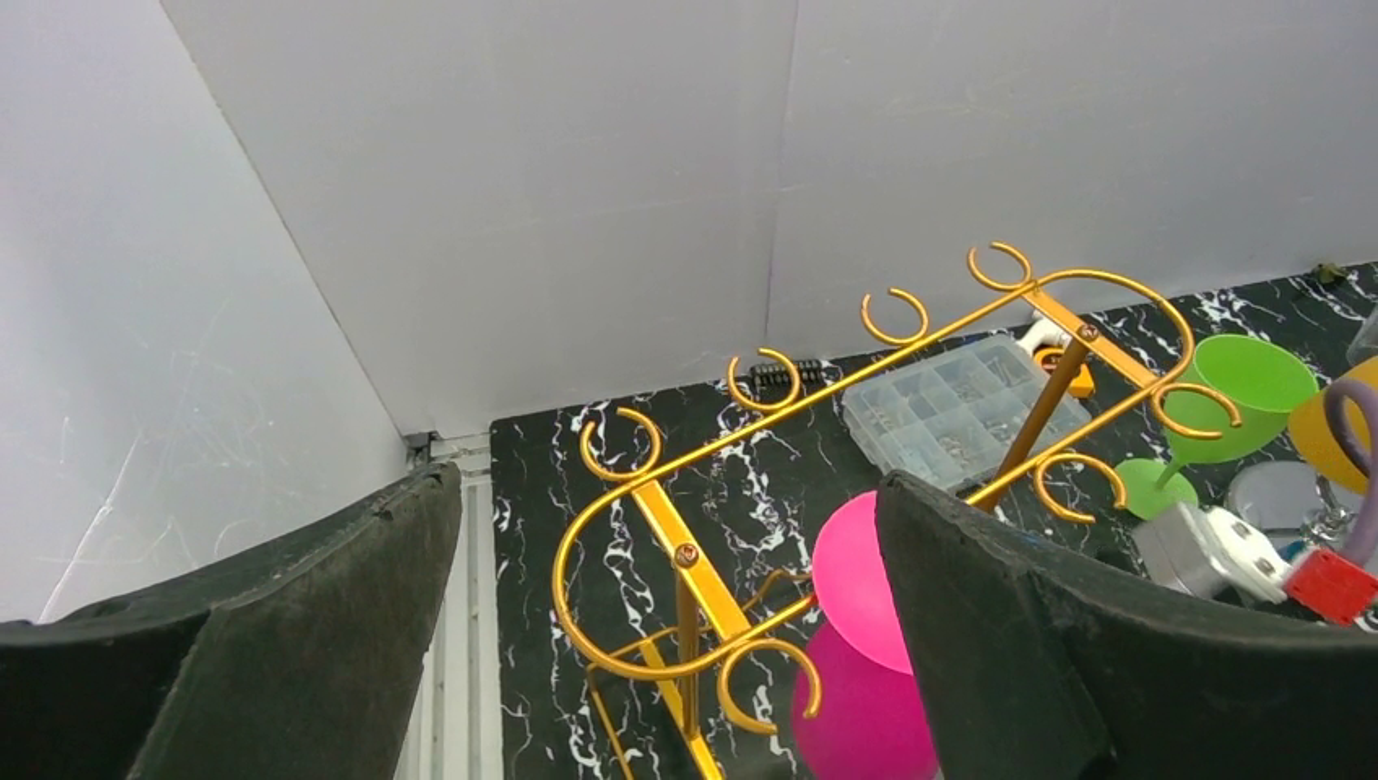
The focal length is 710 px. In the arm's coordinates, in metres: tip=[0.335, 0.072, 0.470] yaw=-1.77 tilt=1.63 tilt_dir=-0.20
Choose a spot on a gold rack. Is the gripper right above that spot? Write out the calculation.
Gold rack: at (710, 613)
Spot straight below the gripper: below the image
Error right in the image ≈ 0.010 m
Error up in the image ≈ 0.030 m
Image right, in the arm's axes = (cos(yaw), sin(yaw)) = (cos(-1.77), sin(-1.77)) = (-0.198, -0.980)
Image up, in the arm's axes = (-sin(yaw), cos(yaw)) = (0.980, -0.198)
Move = error right * image right + error up * image up = 0.010 * (-0.198, -0.980) + 0.030 * (0.980, -0.198) = (0.027, -0.016) m
Target = tip + move = (0.335, 0.072) + (0.027, -0.016) = (0.362, 0.056) m
Length of the move = sqrt(0.027^2 + (-0.016)^2) = 0.031 m
Lined up (within 0.02 m)? 0.031 >= 0.02, so no
